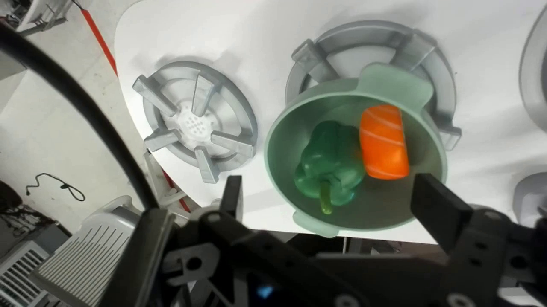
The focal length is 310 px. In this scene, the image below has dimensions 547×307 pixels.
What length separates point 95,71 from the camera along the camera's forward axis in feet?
5.211

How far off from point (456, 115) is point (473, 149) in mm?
34

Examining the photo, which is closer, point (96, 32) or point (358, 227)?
point (358, 227)

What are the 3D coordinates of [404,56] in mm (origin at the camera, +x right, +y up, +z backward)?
(89, 65, -211)

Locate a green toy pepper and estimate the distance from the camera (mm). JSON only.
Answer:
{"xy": [327, 163], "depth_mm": 206}

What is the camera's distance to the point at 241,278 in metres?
0.095

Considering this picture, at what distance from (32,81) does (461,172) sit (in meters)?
2.286

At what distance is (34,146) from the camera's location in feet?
7.527

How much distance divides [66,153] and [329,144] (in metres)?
2.475

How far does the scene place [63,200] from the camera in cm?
266.0

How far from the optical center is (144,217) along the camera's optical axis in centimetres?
11.1

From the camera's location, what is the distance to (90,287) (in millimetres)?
1247

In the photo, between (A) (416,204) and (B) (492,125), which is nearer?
(A) (416,204)

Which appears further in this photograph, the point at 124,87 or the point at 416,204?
the point at 124,87

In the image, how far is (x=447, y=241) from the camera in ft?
0.429

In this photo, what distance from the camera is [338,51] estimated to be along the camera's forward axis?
235mm

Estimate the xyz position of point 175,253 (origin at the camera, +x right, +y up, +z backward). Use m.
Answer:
(-0.033, -0.034, -0.108)

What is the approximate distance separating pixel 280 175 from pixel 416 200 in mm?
110

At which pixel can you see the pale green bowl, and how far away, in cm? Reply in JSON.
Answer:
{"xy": [285, 143], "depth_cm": 24.2}
